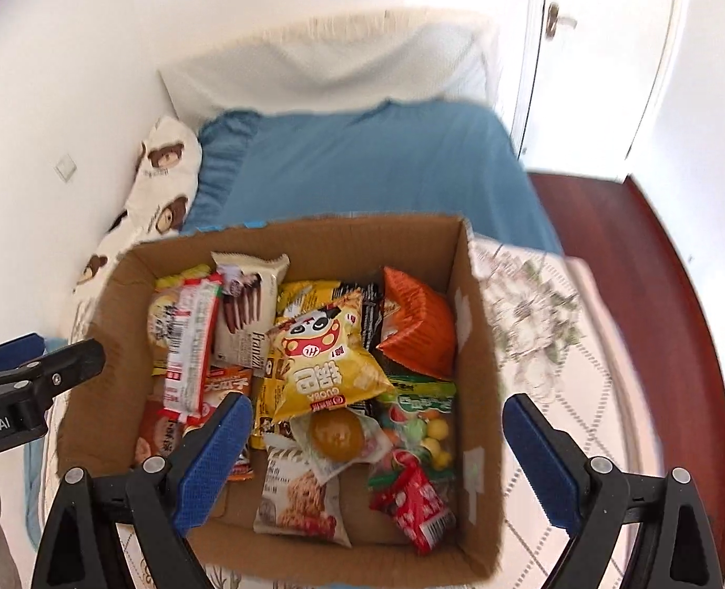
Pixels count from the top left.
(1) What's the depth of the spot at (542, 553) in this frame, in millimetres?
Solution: 168 mm
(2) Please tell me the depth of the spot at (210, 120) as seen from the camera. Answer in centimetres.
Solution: 124.8 cm
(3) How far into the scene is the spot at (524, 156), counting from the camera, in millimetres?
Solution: 1502 mm
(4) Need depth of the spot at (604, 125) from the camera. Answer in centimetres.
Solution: 120.6 cm
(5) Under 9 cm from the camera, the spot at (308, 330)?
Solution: no
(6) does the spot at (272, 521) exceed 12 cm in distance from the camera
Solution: yes
